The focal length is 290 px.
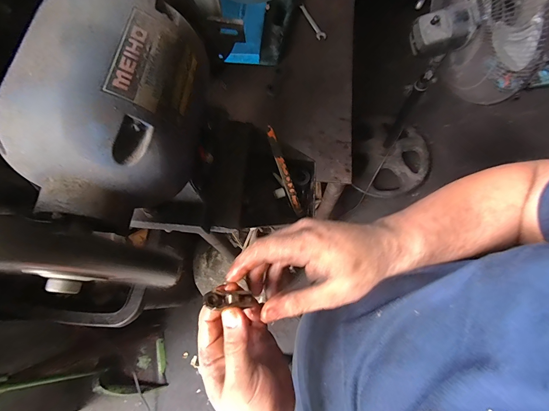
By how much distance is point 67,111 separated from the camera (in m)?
0.181

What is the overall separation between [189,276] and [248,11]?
0.974 m

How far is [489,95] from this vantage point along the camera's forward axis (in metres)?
0.876

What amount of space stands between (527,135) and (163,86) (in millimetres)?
2326

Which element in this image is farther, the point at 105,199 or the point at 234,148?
the point at 234,148

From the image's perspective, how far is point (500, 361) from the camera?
0.186 m

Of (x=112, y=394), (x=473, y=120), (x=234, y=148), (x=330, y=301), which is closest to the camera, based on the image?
(x=330, y=301)

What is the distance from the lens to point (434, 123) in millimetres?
1605

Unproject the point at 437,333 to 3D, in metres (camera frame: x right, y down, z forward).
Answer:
(0.140, 0.110, 0.249)

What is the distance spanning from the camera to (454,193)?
306mm

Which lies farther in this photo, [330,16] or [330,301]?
[330,16]

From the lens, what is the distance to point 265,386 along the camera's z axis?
242mm

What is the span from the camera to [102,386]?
124.8 cm

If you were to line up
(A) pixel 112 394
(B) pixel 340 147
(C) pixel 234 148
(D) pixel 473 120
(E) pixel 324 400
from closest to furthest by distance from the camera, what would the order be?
1. (E) pixel 324 400
2. (C) pixel 234 148
3. (B) pixel 340 147
4. (A) pixel 112 394
5. (D) pixel 473 120

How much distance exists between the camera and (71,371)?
1.136 m

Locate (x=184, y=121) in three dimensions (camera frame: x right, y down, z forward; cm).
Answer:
(-7.2, -6.8, 23.7)

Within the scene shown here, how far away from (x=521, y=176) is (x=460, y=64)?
0.830 meters

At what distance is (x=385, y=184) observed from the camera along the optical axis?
1.507 m

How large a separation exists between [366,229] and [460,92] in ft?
3.088

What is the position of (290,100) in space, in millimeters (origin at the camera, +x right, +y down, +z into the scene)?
(42, -266, 734)

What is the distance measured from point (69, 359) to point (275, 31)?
135.1 centimetres

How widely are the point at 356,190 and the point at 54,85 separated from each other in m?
1.431

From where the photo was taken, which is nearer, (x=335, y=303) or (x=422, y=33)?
(x=335, y=303)
